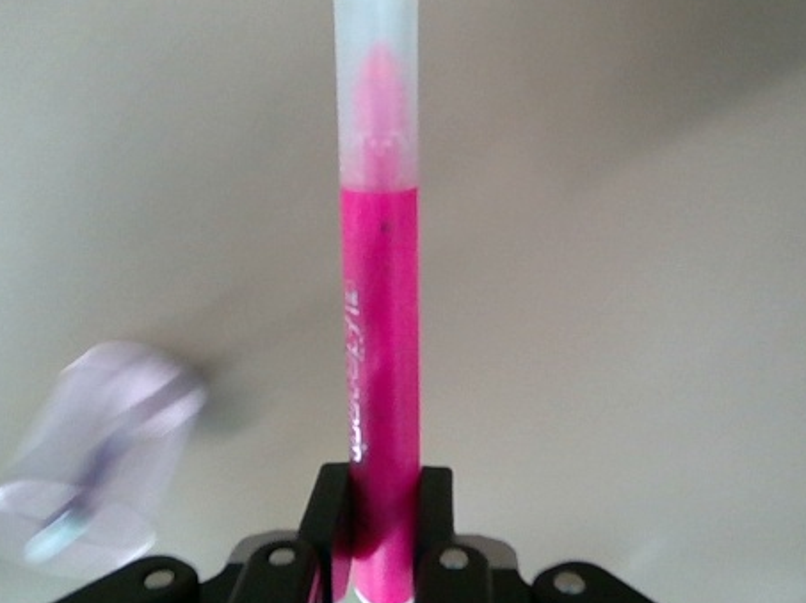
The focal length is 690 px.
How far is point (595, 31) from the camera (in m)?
0.245
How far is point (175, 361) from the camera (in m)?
0.429
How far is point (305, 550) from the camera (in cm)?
12.1
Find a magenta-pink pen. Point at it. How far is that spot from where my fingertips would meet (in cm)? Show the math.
Where the fingertips would meet: at (389, 509), depth ≈ 16.4 cm
Magenta-pink pen: at (378, 24), depth ≈ 12.4 cm
Ahead = object depth - fingertip depth = 12.4 - 16.4 = -4.0 cm
Right of the fingertips ≈ 0.1 cm
Down from the fingertips ≈ -10.2 cm
Distance = √(ahead² + right² + down²) = √((-4.0)² + 0.1² + (-10.2)²) = 11.0 cm
